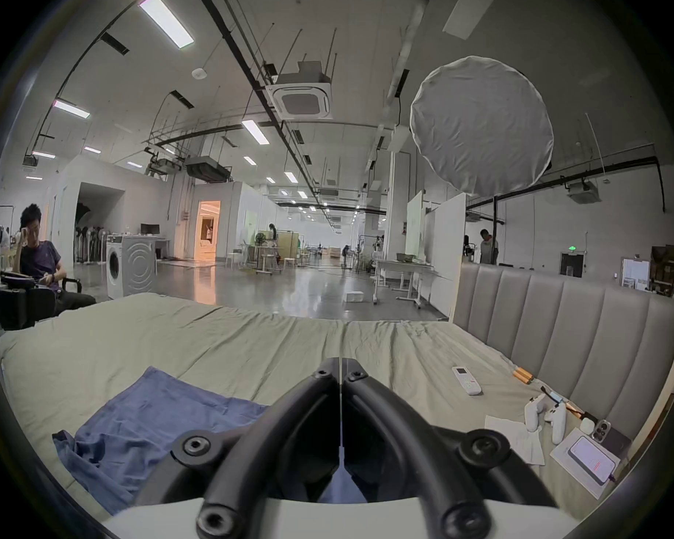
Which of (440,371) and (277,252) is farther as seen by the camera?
(277,252)

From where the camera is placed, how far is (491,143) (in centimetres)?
77.4

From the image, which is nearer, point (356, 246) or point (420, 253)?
point (420, 253)

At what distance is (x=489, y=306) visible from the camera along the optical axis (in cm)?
74.4

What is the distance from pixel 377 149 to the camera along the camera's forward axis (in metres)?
6.299

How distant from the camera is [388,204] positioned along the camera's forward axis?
5961mm

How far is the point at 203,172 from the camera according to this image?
18.409ft

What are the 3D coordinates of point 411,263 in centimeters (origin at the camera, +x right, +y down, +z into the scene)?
(129.4, -10.0, 344.5)

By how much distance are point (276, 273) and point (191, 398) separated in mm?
5617

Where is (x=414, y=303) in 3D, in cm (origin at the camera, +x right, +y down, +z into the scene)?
(142.8, 63.2, 363.4)

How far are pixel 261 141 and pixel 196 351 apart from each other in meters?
5.347

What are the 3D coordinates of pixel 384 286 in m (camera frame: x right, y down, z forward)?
(1.202, 0.425, 5.212)

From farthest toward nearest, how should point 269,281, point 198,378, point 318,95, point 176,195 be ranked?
point 176,195 > point 269,281 > point 318,95 > point 198,378

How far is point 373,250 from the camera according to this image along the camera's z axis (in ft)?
23.789

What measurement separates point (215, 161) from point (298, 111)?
424.6cm

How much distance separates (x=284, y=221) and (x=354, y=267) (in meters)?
3.094

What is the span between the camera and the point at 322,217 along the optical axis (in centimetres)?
756.2

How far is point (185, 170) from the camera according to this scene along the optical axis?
5.696m

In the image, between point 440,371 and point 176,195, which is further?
point 176,195

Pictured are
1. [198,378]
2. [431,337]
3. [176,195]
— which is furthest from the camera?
[176,195]

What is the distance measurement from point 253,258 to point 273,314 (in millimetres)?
6141

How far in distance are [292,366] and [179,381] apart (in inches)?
12.86

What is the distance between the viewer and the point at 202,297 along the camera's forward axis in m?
2.857
